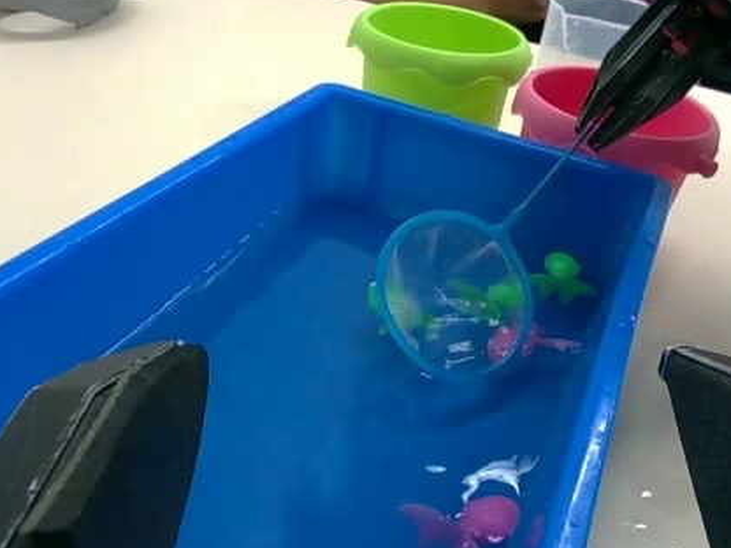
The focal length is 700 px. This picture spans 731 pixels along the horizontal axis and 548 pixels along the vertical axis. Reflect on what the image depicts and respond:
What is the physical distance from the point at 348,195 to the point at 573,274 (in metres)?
0.135

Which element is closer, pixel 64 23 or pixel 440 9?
pixel 440 9

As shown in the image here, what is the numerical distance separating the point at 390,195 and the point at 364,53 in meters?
0.107

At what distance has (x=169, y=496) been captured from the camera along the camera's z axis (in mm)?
82

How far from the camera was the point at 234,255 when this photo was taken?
0.336m

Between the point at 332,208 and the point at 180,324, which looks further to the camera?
the point at 332,208

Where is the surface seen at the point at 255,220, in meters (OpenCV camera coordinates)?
(-0.053, -0.025, 0.341)

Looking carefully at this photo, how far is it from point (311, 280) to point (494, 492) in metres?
0.154

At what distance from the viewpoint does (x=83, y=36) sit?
651mm

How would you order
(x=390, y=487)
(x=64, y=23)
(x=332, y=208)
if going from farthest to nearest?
(x=64, y=23)
(x=332, y=208)
(x=390, y=487)

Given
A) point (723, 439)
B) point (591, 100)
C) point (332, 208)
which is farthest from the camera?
point (332, 208)

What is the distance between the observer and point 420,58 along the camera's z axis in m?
0.410

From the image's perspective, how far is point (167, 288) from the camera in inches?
11.60

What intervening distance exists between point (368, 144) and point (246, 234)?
87 mm

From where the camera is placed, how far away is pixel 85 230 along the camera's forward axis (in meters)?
0.243

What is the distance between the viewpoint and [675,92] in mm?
284

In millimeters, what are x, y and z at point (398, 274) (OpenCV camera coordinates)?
(13, 1, 291)

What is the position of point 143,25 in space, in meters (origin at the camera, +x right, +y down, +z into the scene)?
(-0.213, -0.237, 0.694)

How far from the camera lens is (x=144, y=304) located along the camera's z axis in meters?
0.282

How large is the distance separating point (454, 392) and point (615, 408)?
3.61 inches

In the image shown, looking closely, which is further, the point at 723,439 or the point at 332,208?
the point at 332,208

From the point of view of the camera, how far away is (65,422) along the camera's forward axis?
6.8cm

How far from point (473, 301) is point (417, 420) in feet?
0.216
